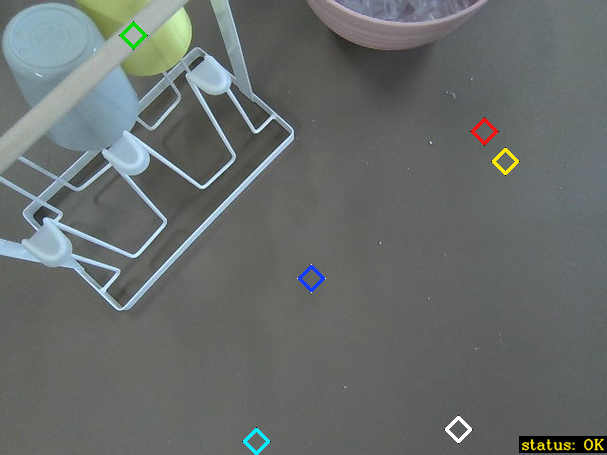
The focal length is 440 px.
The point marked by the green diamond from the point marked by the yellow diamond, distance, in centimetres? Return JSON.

{"estimate_cm": 34.0}

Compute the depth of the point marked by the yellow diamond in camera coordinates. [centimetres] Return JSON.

{"estimate_cm": 42.2}

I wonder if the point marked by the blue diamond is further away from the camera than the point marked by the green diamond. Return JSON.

{"estimate": true}

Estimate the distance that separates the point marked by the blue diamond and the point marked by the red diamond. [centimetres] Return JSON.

{"estimate_cm": 22.0}

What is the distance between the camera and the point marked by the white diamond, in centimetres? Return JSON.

{"estimate_cm": 38.2}

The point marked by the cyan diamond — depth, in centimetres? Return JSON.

{"estimate_cm": 38.0}

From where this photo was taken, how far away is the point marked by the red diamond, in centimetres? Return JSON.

{"estimate_cm": 42.7}

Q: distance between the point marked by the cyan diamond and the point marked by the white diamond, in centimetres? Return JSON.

{"estimate_cm": 17.5}

